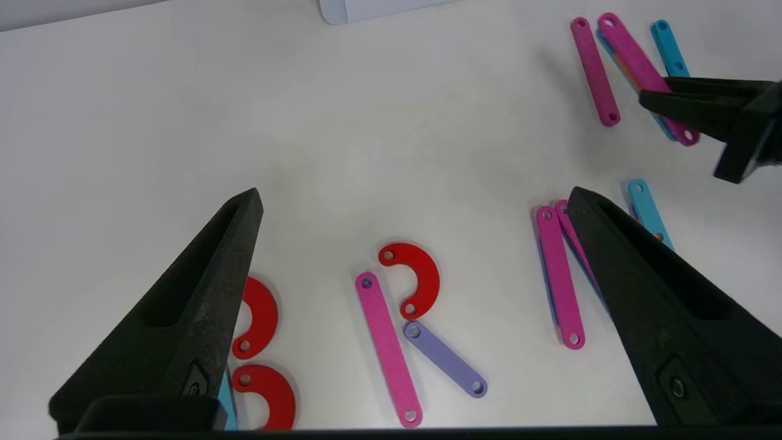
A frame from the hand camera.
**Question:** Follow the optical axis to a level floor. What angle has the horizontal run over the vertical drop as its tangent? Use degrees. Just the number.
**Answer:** 14

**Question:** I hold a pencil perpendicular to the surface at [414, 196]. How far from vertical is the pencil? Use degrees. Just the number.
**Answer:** 0

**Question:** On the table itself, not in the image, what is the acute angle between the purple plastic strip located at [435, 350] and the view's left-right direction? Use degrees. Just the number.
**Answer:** 41

